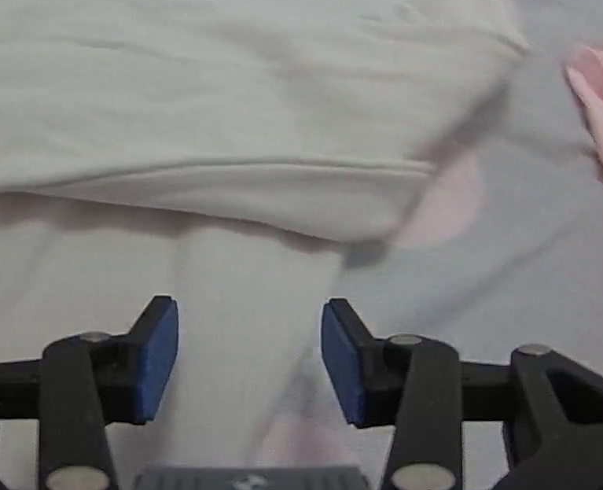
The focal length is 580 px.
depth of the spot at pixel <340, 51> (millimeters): 237
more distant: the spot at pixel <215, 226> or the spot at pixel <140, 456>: spot at pixel <215, 226>
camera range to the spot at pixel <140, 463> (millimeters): 177
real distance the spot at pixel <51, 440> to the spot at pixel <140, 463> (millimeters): 122
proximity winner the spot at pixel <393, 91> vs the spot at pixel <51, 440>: spot at pixel <51, 440>
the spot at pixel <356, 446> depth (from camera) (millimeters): 205
